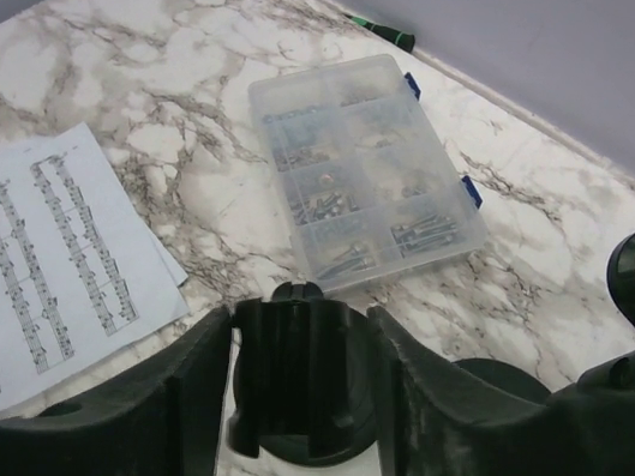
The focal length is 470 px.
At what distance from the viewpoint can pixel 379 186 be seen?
365 millimetres

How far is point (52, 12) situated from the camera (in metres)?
0.531

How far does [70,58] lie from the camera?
0.493 meters

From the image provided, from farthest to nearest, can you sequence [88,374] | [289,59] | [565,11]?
[289,59]
[565,11]
[88,374]

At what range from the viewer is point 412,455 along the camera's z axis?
0.077m

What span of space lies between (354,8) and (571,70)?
24.2 cm

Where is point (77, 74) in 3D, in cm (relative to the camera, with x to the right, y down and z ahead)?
(-24.3, -16.5, 48.0)

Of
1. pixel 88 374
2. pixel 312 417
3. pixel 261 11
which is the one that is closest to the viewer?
pixel 312 417

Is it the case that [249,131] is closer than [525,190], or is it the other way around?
[525,190]

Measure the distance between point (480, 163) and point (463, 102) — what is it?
0.245ft

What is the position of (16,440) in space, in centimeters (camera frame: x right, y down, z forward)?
(-2.8, 1.9, 4.3)

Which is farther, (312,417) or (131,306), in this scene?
(131,306)

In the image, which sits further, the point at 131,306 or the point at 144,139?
the point at 144,139

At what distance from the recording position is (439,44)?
1.584 feet

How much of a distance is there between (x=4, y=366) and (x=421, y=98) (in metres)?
0.415

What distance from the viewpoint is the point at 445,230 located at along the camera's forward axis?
0.341 meters

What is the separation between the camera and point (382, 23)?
515mm

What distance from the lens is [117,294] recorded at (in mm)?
357

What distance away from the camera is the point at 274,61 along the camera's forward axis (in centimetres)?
48.5

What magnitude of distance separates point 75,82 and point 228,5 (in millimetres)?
186

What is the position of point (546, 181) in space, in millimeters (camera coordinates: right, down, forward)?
(199, -49, 407)

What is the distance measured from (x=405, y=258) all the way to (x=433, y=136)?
4.32 inches

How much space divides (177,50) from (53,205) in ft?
0.685
